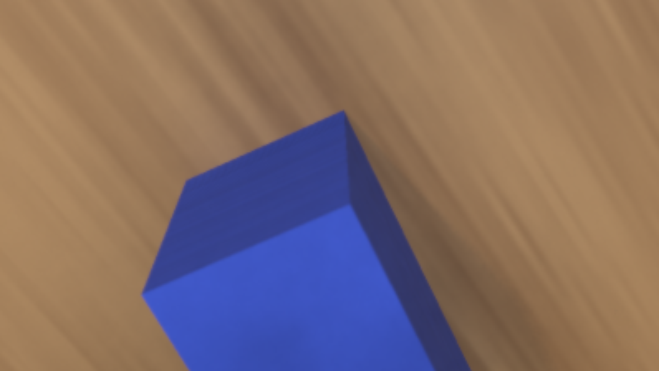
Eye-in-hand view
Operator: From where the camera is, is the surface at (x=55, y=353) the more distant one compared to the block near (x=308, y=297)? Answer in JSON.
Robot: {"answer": true}
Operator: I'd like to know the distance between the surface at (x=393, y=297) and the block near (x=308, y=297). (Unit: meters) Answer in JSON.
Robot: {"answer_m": 0.014}
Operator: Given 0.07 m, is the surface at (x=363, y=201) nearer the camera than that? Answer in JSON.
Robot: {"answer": false}
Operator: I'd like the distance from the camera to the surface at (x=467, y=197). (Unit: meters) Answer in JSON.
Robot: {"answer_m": 0.186}
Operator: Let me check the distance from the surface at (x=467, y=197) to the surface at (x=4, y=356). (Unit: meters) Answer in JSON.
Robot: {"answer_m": 0.112}
